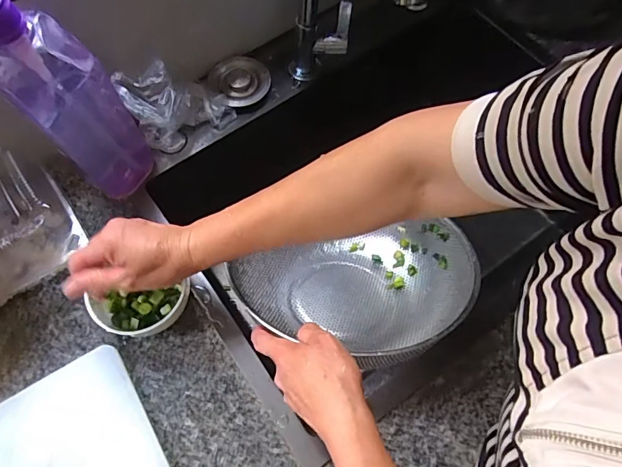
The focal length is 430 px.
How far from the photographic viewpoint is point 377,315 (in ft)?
1.748

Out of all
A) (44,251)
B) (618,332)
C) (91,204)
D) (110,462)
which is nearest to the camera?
(618,332)

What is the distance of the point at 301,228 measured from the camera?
0.354 m

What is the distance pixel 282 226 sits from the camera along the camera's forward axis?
1.164ft

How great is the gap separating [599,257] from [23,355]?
522mm

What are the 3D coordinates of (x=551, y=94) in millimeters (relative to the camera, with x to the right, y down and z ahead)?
(128, -75, 244)

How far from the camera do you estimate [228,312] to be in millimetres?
481

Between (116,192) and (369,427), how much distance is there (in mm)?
385

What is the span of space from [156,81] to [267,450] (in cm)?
41.0

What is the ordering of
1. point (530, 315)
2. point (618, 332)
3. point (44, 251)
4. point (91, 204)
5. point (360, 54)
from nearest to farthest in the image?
point (618, 332) → point (530, 315) → point (44, 251) → point (91, 204) → point (360, 54)

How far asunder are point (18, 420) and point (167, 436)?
15.3 cm

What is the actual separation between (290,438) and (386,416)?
0.101 metres

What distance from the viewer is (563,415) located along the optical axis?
0.243m

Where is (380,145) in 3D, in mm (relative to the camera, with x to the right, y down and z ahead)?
(50, -64, 321)

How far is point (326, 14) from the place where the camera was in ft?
2.137

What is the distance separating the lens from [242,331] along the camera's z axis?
47.2cm

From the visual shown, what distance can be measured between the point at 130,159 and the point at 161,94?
92 millimetres

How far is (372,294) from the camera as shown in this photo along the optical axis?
0.559 meters

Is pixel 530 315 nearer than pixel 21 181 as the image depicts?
Yes

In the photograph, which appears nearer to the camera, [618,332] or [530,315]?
[618,332]

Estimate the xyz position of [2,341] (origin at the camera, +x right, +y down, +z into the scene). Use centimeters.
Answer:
(-34.0, 11.9, 44.8)

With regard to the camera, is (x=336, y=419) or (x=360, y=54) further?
(x=360, y=54)

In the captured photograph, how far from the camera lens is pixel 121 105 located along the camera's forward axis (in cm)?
45.7
